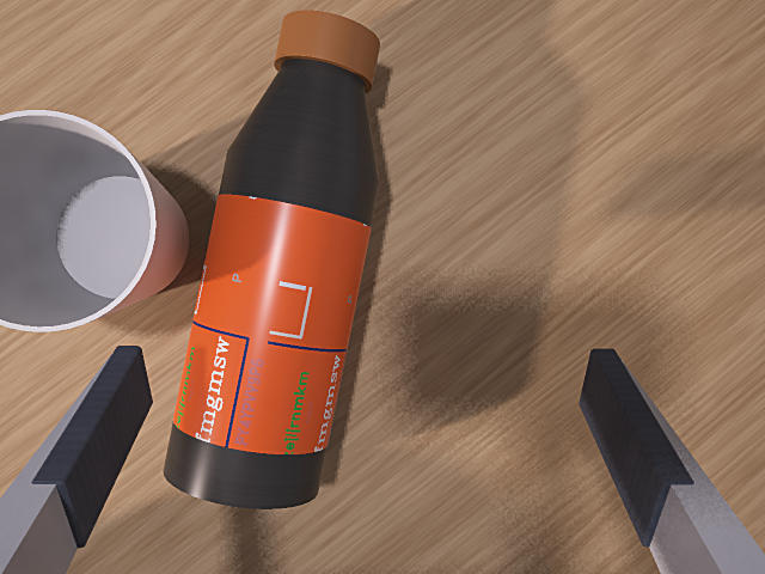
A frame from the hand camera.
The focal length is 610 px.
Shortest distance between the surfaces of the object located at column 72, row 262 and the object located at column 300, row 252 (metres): 0.008
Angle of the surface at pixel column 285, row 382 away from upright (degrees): 73
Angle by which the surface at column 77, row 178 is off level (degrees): 85
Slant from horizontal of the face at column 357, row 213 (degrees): 51
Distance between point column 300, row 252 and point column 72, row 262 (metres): 0.085
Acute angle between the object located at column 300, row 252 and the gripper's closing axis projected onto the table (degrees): 79
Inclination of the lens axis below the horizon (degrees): 84
